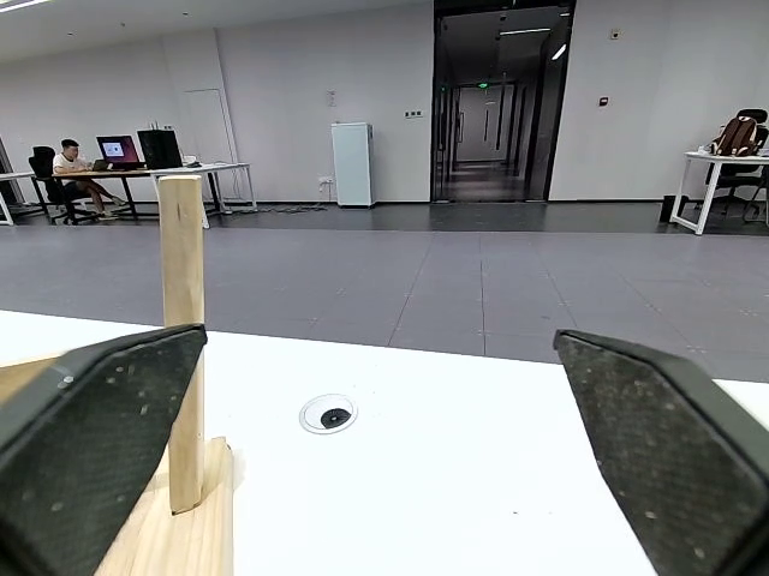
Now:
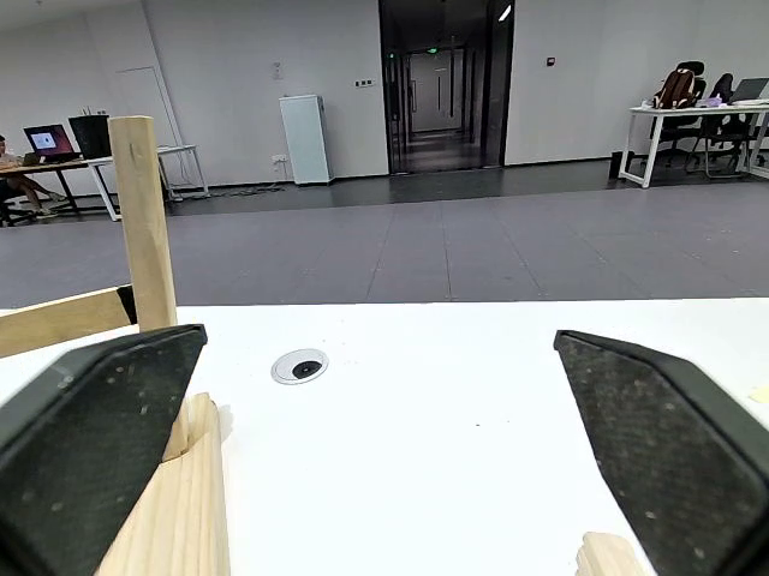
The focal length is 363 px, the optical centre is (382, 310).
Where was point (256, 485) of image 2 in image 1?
[269, 551]
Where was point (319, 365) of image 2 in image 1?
[347, 414]
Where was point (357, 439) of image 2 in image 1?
[379, 511]
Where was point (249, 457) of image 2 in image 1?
[265, 516]
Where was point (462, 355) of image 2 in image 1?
[498, 422]
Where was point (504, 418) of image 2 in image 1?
[543, 507]
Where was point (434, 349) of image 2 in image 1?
[468, 411]
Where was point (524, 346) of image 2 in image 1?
[568, 419]
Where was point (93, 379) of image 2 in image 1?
on the gripper
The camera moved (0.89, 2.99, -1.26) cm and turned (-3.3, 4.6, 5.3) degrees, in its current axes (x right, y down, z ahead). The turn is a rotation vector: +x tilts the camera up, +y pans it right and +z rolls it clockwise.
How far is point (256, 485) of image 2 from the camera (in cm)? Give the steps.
In image 1: (269, 551)
Lens distortion: small
Without the rotation = (269, 551) rotated by (3.3, -4.6, -5.3) degrees = (263, 538)
Shift in y = 538 - 485 = 53 px
Pixels from centre = 538 - 310 = 228 px
Depth = (focal length * move down - pixels from centre * move ahead) / shift = (363 * 2.99 - 228 * (-1.26)) / 53 = (1085.37 - (-287.28)) / 53 = 1372.65 / 53 = 25.9 cm
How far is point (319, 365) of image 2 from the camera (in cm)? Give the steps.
In image 1: (347, 414)
Lens distortion: small
Without the rotation = (347, 414) rotated by (3.3, -4.6, -5.3) degrees = (327, 397)
Shift in y = 397 - 365 = 32 px
Pixels from centre = 397 - 310 = 87 px
Depth = (focal length * move down - pixels from centre * move ahead) / shift = (363 * 2.99 - 87 * (-1.26)) / 32 = (1085.37 - (-109.62)) / 32 = 1194.99 / 32 = 37.3 cm
